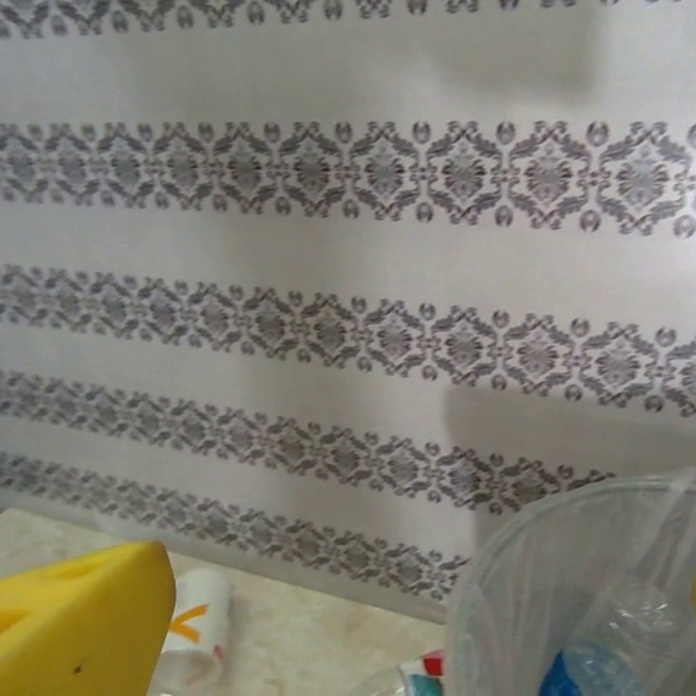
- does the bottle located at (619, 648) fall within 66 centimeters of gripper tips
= Yes.
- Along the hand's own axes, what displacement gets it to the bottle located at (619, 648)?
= Right by 14.0 centimeters, down by 30.6 centimeters, forward by 21.2 centimeters.
